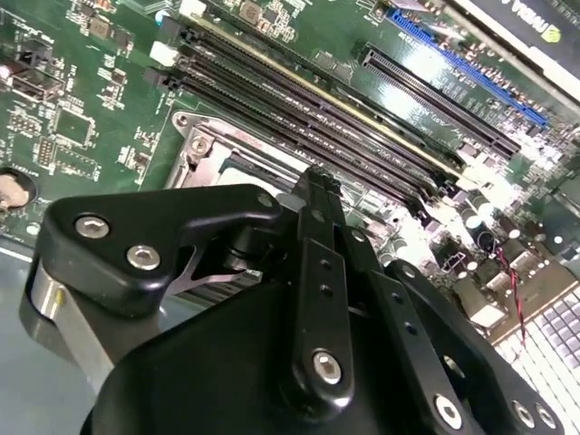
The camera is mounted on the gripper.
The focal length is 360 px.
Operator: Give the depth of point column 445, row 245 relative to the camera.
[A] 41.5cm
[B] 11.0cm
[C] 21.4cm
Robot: C
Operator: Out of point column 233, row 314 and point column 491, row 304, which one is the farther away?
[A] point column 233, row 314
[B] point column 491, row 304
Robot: B
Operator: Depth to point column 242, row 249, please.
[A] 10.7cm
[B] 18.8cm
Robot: A
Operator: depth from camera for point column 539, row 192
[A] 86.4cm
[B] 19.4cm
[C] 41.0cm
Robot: B
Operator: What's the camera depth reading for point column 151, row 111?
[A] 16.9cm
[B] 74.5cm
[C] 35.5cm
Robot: A
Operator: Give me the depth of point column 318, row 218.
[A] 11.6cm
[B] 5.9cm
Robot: A
